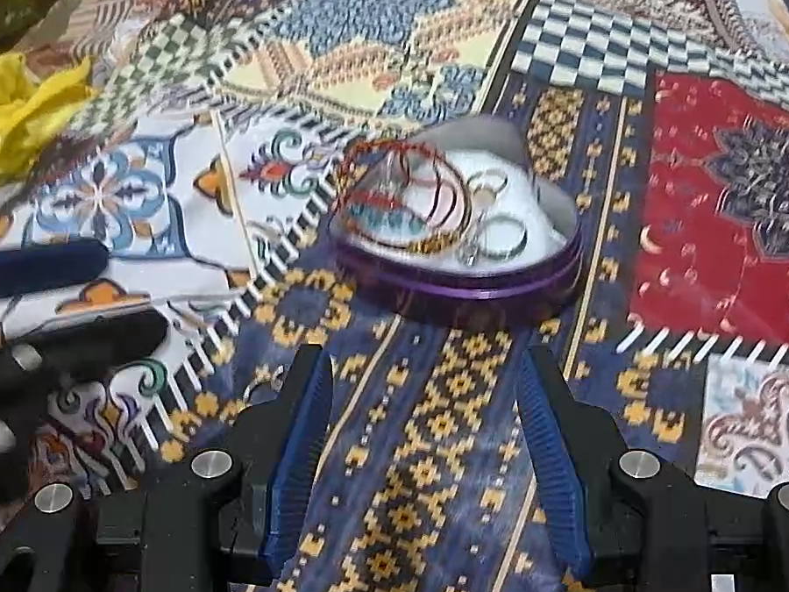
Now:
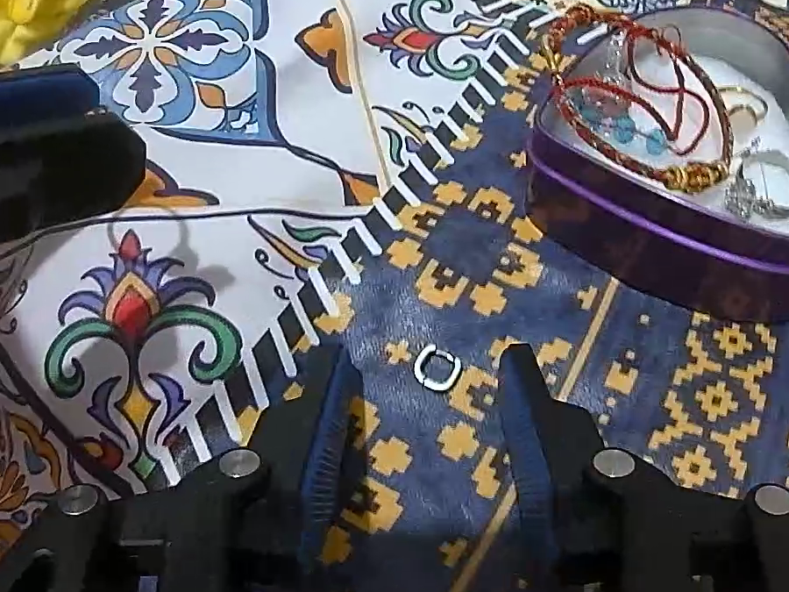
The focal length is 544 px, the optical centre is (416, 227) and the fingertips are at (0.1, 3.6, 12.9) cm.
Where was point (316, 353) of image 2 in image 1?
[212, 377]
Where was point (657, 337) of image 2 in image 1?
[423, 348]
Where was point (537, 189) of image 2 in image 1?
[345, 267]
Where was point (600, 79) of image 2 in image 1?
[375, 189]
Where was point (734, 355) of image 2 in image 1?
[475, 355]
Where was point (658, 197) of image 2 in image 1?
[396, 263]
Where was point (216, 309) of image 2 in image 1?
[152, 357]
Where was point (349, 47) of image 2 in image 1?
[229, 184]
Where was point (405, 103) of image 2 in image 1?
[268, 218]
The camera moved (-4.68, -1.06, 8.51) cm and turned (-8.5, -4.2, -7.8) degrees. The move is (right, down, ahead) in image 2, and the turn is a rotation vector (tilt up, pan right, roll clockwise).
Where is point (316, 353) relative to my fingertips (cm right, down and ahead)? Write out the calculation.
In image 1: (212, 377)
Lens distortion: too large to triangulate
Depth ≈ 11.2 cm
Right of the camera = (x - centre x) × depth / focal length = (316 - 416) × 11.2 / 544 = -2.1 cm
Down from the camera = (y - centre y) × depth / focal length = (353 - 227) × 11.2 / 544 = 2.6 cm
Offset = (right, down, depth) - fingertips = (-2.1, 2.6, 11.2) - (0.1, 3.6, 12.9) = (-2.2, -1.0, -1.7) cm
If I closed now, would that point be between the fingertips? maybe
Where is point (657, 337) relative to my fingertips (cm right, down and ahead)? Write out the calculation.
In image 1: (423, 348)
Lens distortion: too large to triangulate
Depth ≈ 12.4 cm
Right of the camera ≈ 6.0 cm
Down from the camera ≈ 2.7 cm
Offset = (right, down, depth) - fingertips = (6.0, 2.7, 12.4) - (0.1, 3.6, 12.9) = (5.9, -0.9, -0.5) cm
If I closed now, would that point be between the fingertips? no
